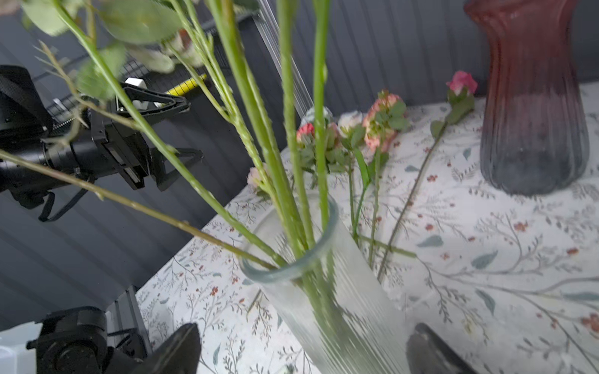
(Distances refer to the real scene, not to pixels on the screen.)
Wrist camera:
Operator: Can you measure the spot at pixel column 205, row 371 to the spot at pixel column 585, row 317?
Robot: 16.4 inches
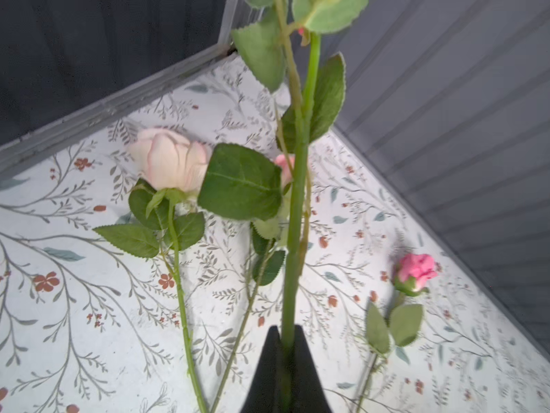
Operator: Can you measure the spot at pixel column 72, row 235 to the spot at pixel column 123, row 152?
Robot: 3.6 inches
